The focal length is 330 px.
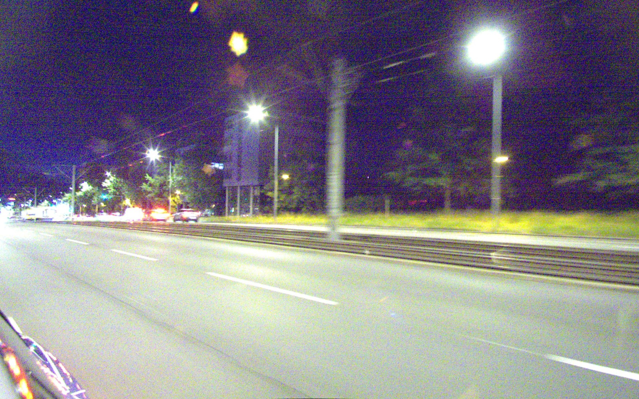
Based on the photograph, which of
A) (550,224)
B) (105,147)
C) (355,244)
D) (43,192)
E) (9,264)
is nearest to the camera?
(9,264)

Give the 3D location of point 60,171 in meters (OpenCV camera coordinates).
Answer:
(-31.41, -3.28, 41.03)

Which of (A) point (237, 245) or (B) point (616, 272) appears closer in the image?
(B) point (616, 272)

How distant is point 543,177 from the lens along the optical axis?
4478 cm

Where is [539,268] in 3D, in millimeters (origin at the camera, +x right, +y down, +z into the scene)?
(5309, 1603, 7842)

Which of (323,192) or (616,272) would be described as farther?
(323,192)

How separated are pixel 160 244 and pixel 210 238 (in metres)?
2.24

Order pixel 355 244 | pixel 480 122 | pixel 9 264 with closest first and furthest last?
pixel 9 264
pixel 355 244
pixel 480 122

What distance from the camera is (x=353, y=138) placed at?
76558 mm

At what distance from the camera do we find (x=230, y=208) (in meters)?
69.7

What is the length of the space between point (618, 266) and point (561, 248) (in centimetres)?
387

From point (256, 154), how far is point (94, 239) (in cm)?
4690

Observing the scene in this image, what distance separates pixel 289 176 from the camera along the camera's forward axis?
46.7 metres

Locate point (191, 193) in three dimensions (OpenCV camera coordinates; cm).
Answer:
(-1882, -75, 5088)

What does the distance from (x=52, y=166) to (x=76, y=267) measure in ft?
138

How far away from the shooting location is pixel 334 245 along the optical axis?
1201 centimetres

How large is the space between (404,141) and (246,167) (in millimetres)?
36469

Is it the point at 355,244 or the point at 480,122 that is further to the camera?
the point at 480,122

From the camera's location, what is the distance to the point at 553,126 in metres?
63.4

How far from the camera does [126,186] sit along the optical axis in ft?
238

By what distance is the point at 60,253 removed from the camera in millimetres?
10449

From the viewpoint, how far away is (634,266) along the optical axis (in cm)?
732

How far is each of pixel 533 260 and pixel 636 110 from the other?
2381cm
